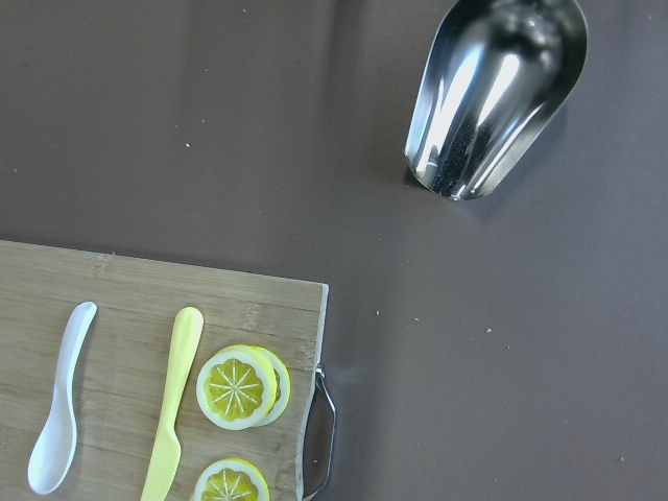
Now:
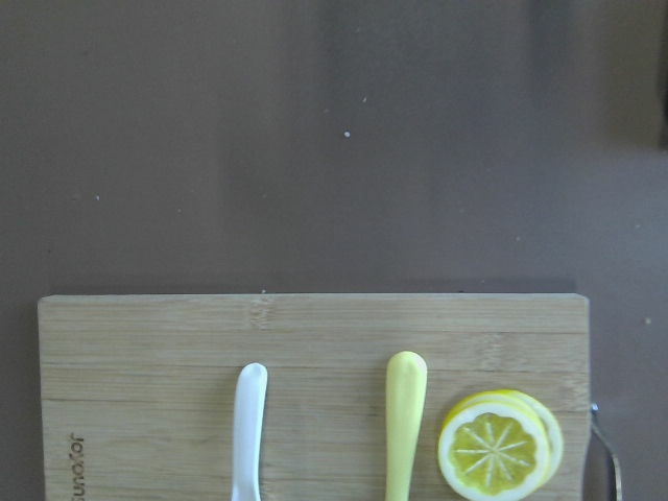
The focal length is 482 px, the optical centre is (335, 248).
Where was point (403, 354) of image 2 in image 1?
[187, 308]
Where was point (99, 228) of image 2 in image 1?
[13, 192]
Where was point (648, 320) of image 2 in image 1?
[378, 312]
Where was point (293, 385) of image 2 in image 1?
[114, 322]
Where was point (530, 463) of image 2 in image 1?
[258, 402]
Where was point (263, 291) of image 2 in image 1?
[111, 252]
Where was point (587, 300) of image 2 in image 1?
[325, 287]
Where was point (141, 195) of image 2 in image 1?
[44, 172]
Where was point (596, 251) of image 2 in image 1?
[347, 253]
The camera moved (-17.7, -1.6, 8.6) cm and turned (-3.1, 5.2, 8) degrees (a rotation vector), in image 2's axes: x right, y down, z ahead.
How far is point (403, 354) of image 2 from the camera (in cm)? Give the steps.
Same point in image 1: (187, 308)
Lens distortion: small
With the camera's turn undone = (187, 308) rotated by (3.1, -5.2, -8) degrees = (147, 307)
Disparity in x = 147 - 403 = -256 px
Pixels from centre = 147 - 335 = -188 px
Depth = (focal length · move right - pixels from centre · move ahead) / disparity = (482 · (-17.7) - (-188) · 8.6) / (-256) = (-8531.4 - (-1616.8)) / (-256) = -6914.6 / (-256) = 27.0 cm
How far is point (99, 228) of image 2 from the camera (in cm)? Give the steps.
Same point in image 1: (13, 192)
Lens distortion: small
With the camera's turn undone = (13, 192) rotated by (3.1, -5.2, -8) degrees = (-64, 213)
Disparity in x = -64 - 99 = -163 px
Pixels from centre = -64 - 335 = -399 px
Depth = (focal length · move right - pixels from centre · move ahead) / disparity = (482 · (-17.7) - (-399) · 8.6) / (-163) = (-8531.4 - (-3431.4)) / (-163) = -5100 / (-163) = 31.3 cm
